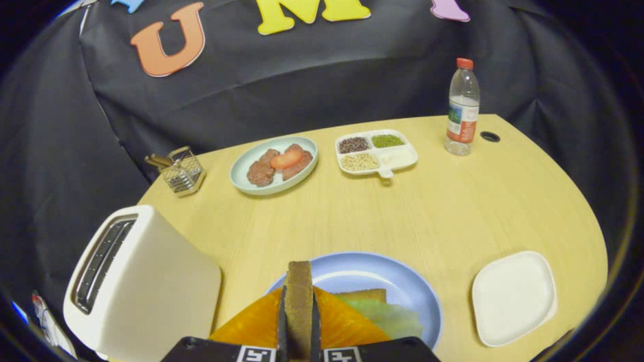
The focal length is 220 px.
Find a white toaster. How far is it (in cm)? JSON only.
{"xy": [140, 299], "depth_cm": 13.9}
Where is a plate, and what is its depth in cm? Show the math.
Location: (278, 144)
Edge pixels: (231, 180), (317, 151)
Size in pixels = √((317 - 231)² + (180 - 151)²) = 91 px
Physical size ≈ 20.6 cm
Distance from the camera = focal length · physical size / size in pixels = 220 · 20.6 / 91 = 49.8 cm
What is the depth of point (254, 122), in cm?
70.9
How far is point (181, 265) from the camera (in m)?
0.215
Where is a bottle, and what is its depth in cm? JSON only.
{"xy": [464, 85], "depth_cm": 28.5}
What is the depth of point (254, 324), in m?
0.090
